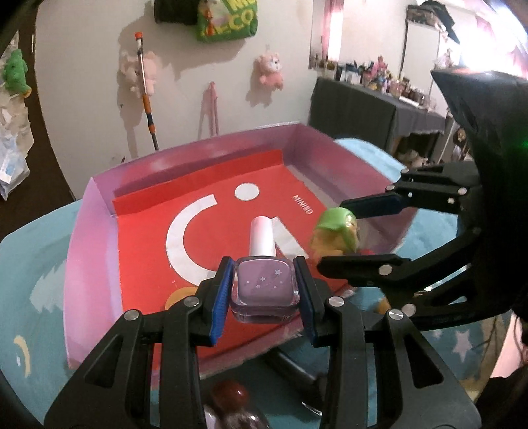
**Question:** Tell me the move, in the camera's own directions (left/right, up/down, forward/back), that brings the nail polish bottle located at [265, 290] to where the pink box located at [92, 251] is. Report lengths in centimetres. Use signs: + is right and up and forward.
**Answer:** [-16.5, +0.0, +4.8]

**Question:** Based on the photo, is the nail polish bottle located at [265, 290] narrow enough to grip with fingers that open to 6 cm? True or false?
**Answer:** True.

